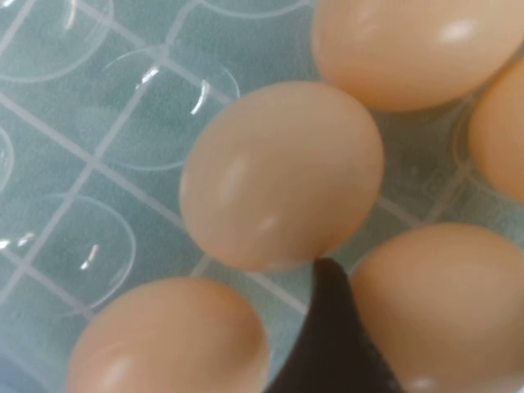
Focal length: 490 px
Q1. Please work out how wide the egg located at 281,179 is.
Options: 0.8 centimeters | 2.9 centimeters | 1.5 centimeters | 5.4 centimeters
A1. 5.4 centimeters

